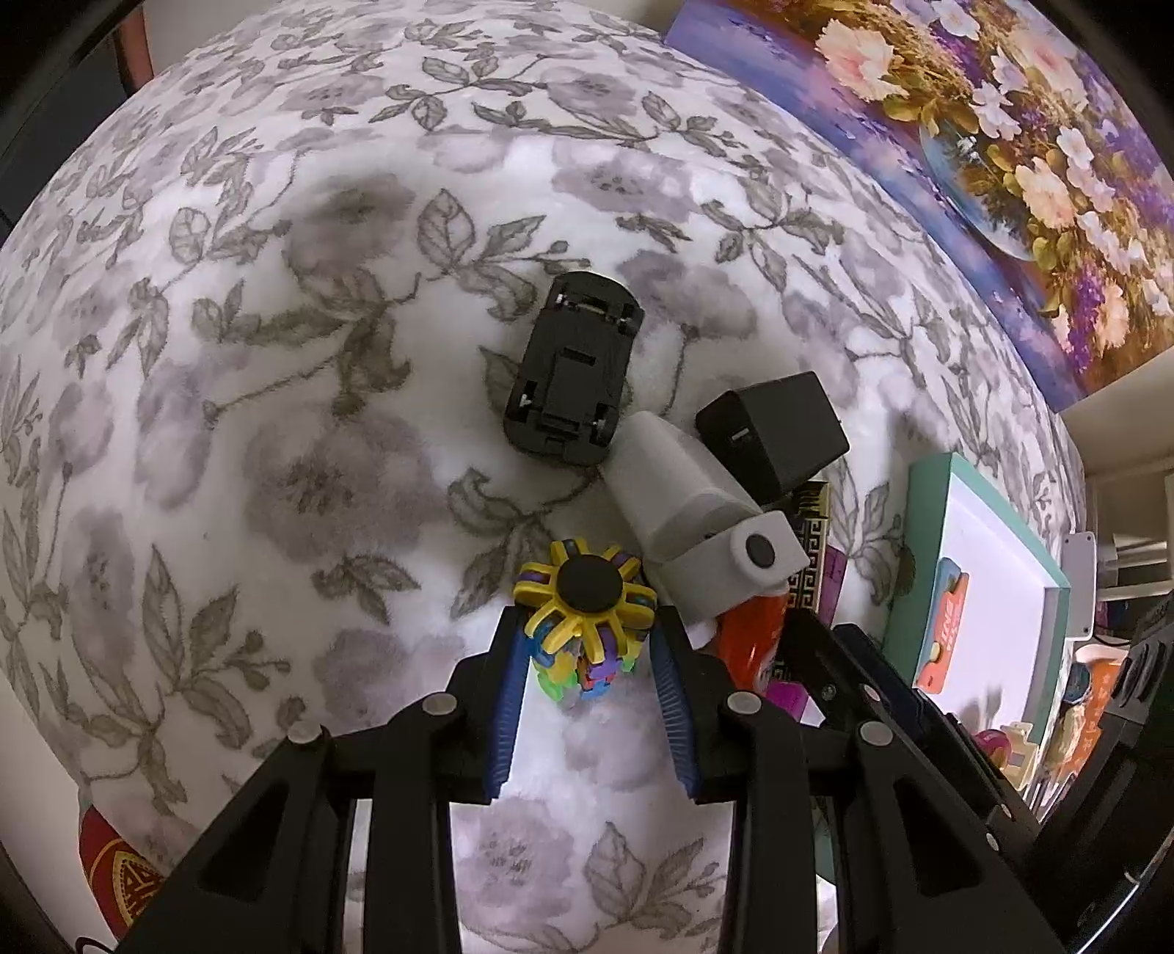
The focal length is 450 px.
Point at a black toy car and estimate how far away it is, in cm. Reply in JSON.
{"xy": [573, 383], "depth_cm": 13.5}
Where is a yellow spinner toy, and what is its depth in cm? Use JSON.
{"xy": [583, 612], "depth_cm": 10.9}
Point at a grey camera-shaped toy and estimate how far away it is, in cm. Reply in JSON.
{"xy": [704, 515], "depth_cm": 12.1}
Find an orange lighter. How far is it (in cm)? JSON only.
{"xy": [753, 640], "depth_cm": 12.7}
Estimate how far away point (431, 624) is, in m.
0.138
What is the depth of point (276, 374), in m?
0.134
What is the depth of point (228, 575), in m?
0.121
